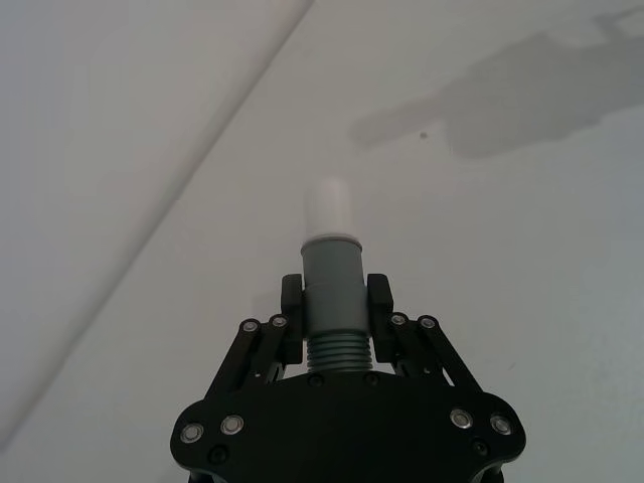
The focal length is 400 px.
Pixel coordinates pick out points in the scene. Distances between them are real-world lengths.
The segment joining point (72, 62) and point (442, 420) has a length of 24.2 cm.
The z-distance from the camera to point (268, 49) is 34.3 cm.
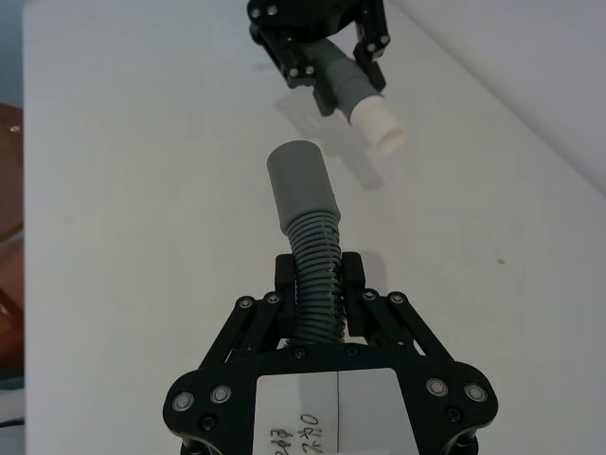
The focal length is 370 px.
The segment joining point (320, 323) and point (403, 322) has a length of 3.2 cm.
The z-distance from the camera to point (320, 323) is 14.9 cm.
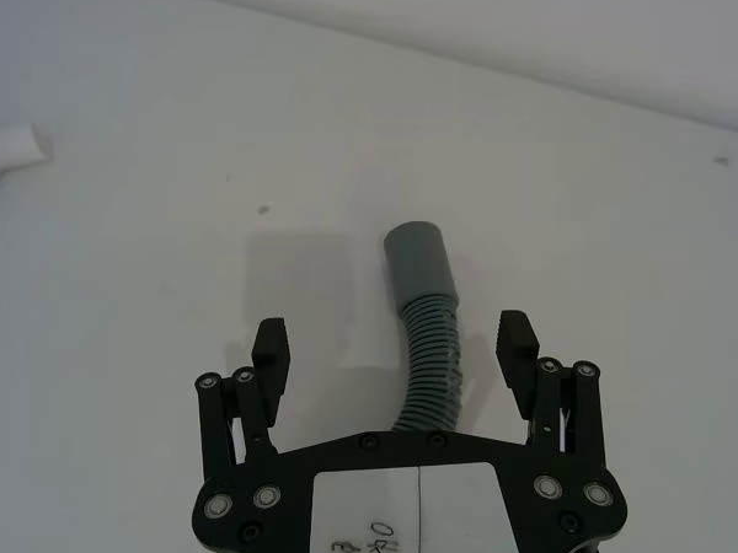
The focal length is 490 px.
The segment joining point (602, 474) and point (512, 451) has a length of 2.0 cm.
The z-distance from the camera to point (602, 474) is 10.9 cm.
